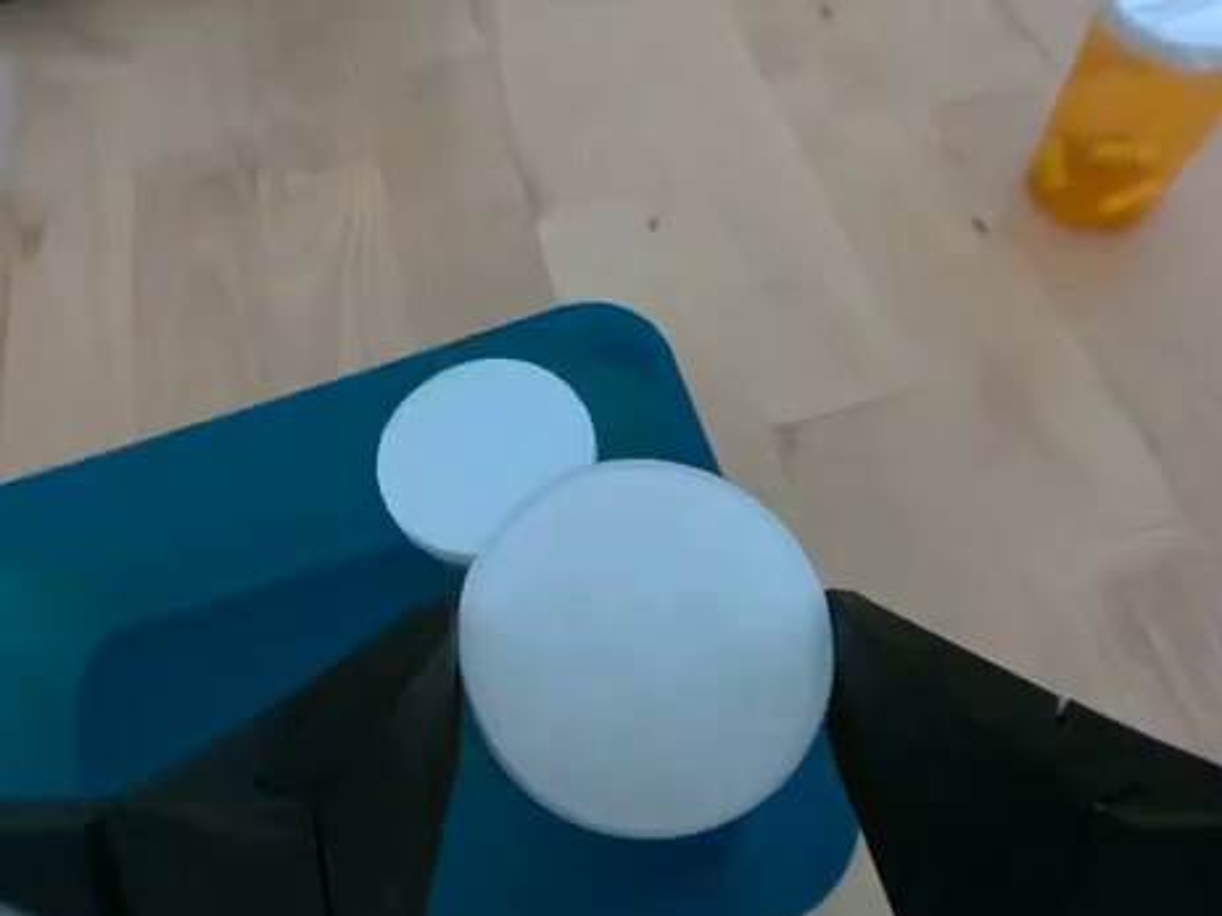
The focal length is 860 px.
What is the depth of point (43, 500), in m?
0.187
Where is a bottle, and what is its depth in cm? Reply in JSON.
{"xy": [1173, 54], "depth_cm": 20.4}
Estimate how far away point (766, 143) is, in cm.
29.0
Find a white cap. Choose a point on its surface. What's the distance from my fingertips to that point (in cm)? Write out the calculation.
Where the fingertips would meet: at (635, 624), depth ≈ 10.9 cm
White cap: at (645, 616), depth ≈ 10.0 cm
Forward = object depth - fingertip depth = 10.0 - 10.9 = -0.9 cm
Right of the fingertips ≈ 0.0 cm
Down from the fingertips ≈ -0.2 cm
Total distance = sqrt(forward^2 + right^2 + down^2) = sqrt((-0.9)^2 + 0.0^2 + (-0.2)^2) = 0.9 cm
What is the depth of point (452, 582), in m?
0.234
